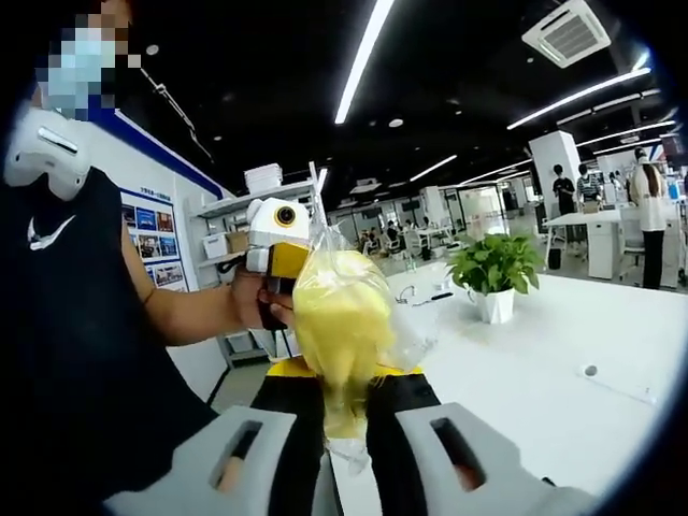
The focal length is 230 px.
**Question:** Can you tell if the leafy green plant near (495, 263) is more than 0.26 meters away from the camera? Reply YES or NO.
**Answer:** YES

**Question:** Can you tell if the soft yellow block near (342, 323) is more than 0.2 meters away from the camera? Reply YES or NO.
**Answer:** NO

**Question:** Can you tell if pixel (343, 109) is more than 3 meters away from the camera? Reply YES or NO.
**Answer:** NO

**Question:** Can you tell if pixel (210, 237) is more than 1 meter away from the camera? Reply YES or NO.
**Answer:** YES

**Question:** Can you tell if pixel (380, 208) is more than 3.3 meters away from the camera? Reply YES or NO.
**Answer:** YES

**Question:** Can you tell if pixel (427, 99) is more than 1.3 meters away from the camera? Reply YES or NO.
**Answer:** YES

